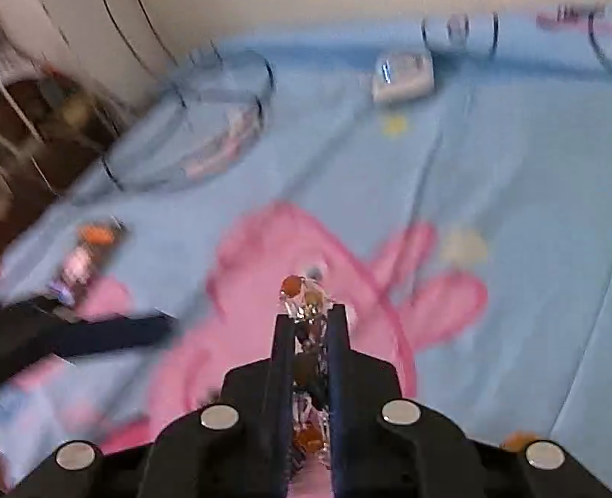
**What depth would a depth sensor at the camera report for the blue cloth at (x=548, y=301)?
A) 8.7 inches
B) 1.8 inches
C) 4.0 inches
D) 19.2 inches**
A)

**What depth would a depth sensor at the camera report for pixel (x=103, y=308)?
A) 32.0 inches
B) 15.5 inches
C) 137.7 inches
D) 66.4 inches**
B)

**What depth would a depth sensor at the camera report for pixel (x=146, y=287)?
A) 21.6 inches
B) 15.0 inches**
B)

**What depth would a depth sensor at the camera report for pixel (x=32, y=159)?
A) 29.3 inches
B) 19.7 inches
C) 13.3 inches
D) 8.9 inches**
A)

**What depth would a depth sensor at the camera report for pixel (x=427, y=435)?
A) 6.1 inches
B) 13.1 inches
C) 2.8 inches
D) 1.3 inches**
C)

